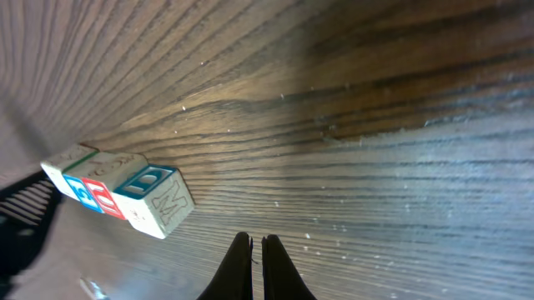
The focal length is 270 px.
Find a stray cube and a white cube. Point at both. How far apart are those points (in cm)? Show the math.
Stray cube: at (153, 196), depth: about 14.8 cm
White cube: at (63, 161), depth: about 19.8 cm
Gap across the image: about 8.8 cm
Depth gap = 19.8 - 14.8 = 5.0 cm
Straight-line distance = sqrt(gap across the image^2 + depth gap^2) = sqrt(8.8^2 + 5.0^2) = 10.1 cm
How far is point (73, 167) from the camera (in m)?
0.188
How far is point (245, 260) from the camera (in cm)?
7.2
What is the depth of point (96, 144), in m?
0.205
